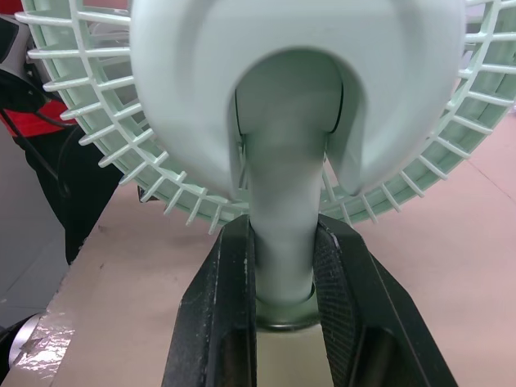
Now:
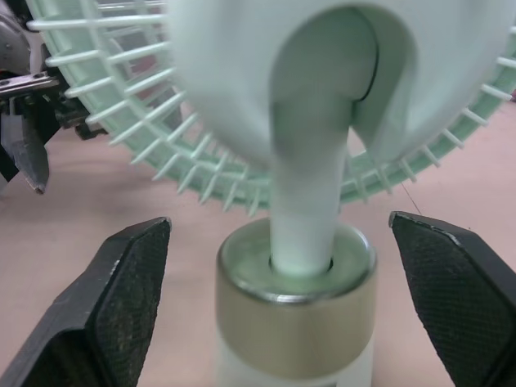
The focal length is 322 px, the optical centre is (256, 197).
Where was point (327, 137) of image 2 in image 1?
moved
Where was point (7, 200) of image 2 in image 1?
[110, 233]
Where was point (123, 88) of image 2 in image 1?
moved
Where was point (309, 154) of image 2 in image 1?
moved
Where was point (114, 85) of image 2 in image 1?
moved
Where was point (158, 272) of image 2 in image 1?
on the gripper
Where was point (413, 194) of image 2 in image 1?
out of view
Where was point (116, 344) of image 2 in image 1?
on the gripper
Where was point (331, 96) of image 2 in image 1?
moved
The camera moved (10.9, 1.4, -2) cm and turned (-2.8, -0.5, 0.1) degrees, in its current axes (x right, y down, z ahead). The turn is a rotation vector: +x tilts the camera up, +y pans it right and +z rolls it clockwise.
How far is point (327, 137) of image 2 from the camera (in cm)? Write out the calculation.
In image 1: it moved, so can't triangulate
Depth by eye ≈ 6.7 cm
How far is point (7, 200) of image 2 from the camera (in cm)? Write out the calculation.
In image 1: (110, 233)
Lens distortion: small
Corrected for the turn = (110, 233) rotated by (2.8, 0.5, -0.1) degrees = (114, 217)
Shift in x = 114 − 7 = 107 px
Pixels from centre = 114 − 256 = -142 px
Depth = (focal length × move right − pixels from centre × move ahead) ÷ shift = (322 × 10.9 − (-142) × (-2)) ÷ 107 = (3509.8 − 284) ÷ 107 = 3225.8 ÷ 107 = 30.1 cm
